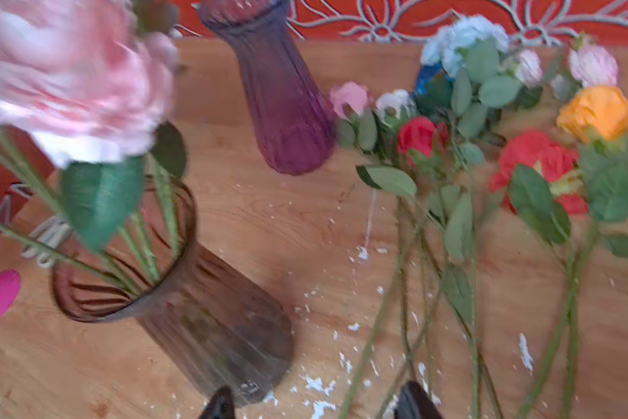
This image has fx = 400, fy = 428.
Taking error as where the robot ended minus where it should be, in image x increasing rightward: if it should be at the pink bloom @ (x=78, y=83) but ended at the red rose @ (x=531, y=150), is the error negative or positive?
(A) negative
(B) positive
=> (B)
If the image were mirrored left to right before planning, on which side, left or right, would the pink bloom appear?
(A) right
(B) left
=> (A)
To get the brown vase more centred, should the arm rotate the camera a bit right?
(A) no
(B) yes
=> (A)
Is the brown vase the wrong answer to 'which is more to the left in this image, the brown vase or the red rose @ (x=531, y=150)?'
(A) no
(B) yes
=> (A)
